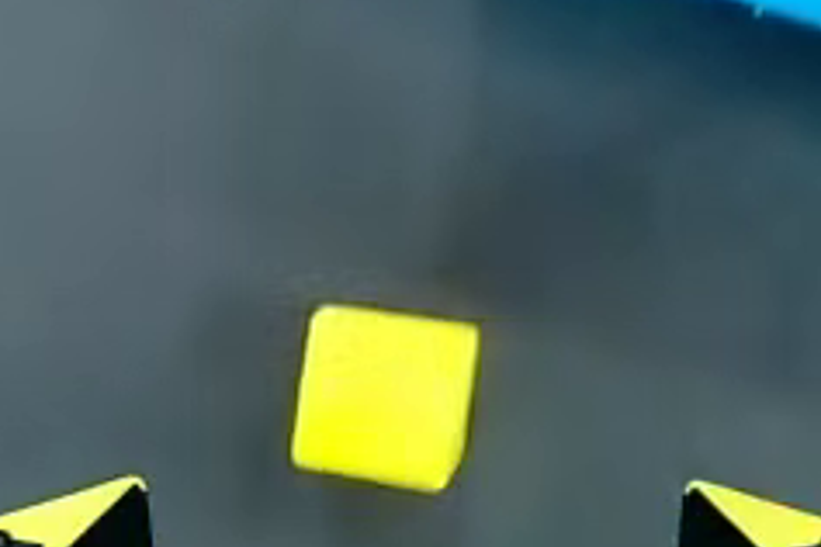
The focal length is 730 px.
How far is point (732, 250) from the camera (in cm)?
15.8
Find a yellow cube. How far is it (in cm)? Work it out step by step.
Location: (382, 417)
Edge pixels: (299, 385), (471, 411)
Size in pixels = sqrt((471 - 299)^2 + (411 - 385)^2) = 174 px
Actual size ≈ 3.2 cm
Distance = focal length * actual size / size in pixels = 730 * 3.2 / 174 = 13.4 cm
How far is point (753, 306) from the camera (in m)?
0.15
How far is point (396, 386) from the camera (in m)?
0.13
